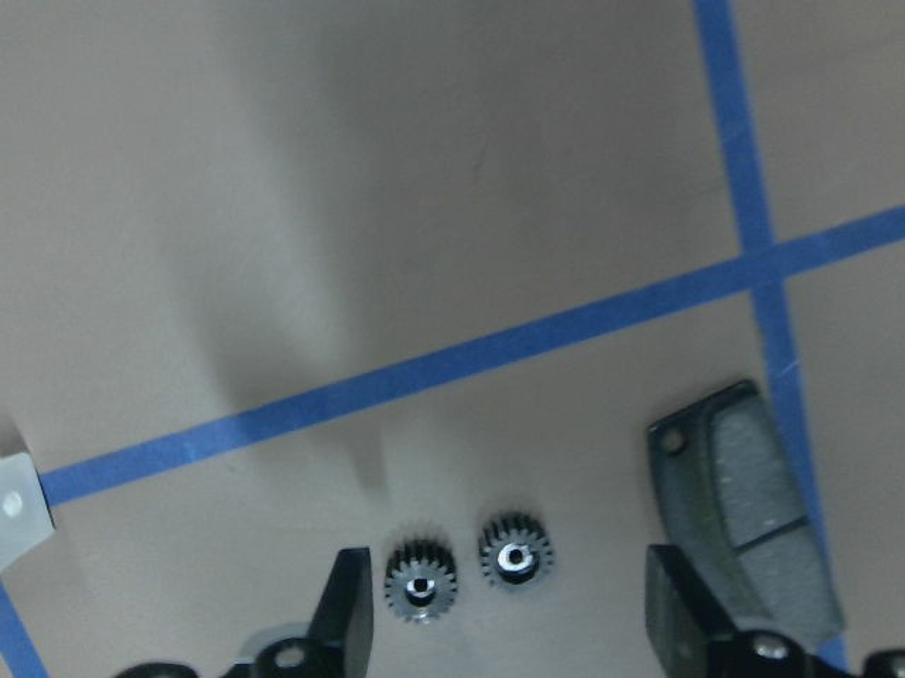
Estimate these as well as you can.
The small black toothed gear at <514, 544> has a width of 0.022 metres.
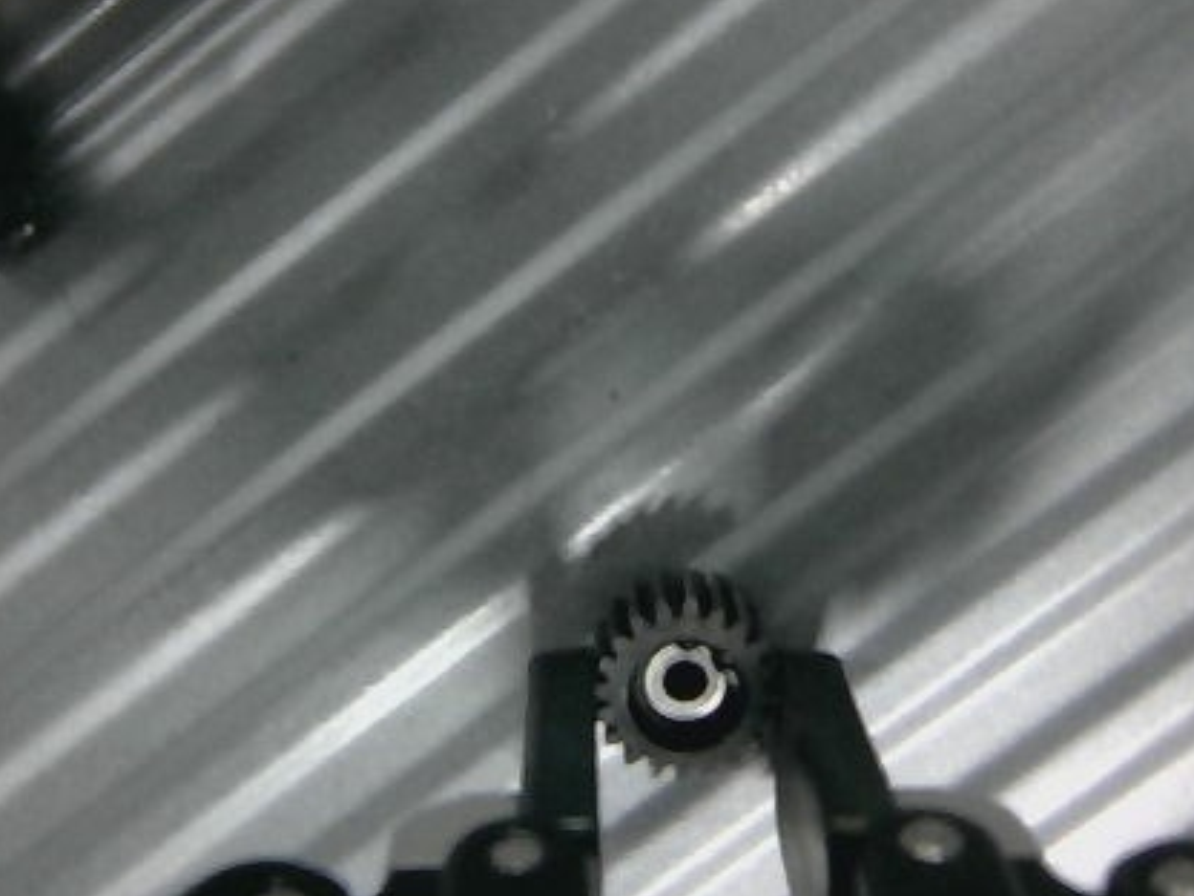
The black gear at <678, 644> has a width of 0.018 metres.
